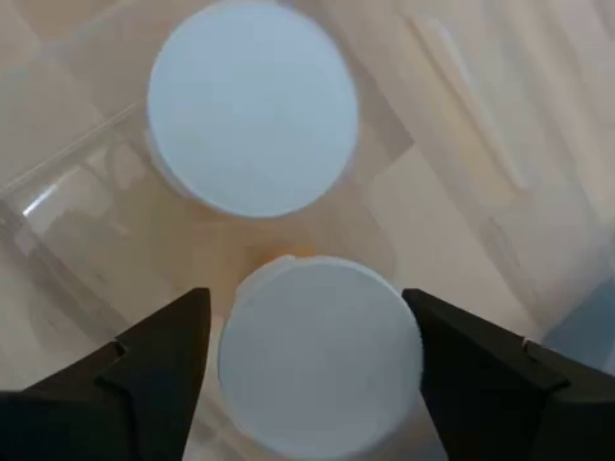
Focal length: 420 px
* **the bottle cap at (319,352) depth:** 8.5 centimeters.
